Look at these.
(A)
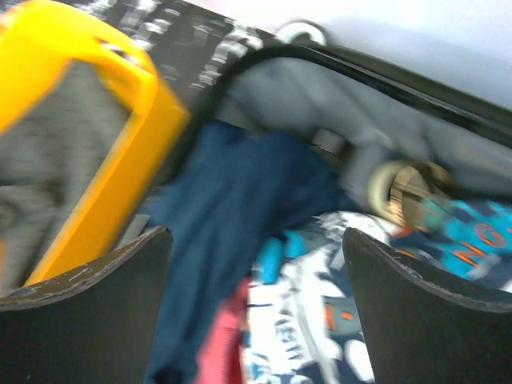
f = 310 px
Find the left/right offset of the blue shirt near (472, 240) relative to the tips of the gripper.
17.6 centimetres right.

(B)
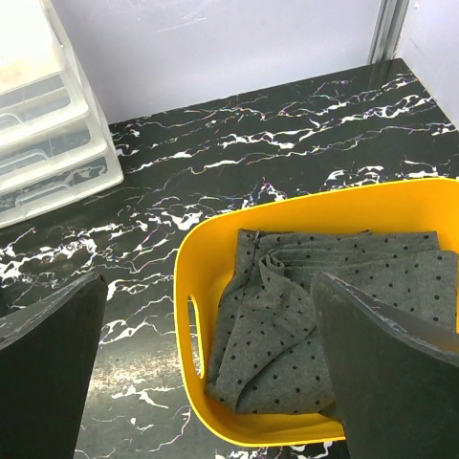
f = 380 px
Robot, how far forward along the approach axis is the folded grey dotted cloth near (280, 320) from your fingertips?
9.9 centimetres.

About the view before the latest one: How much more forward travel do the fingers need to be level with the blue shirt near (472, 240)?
5.3 centimetres.

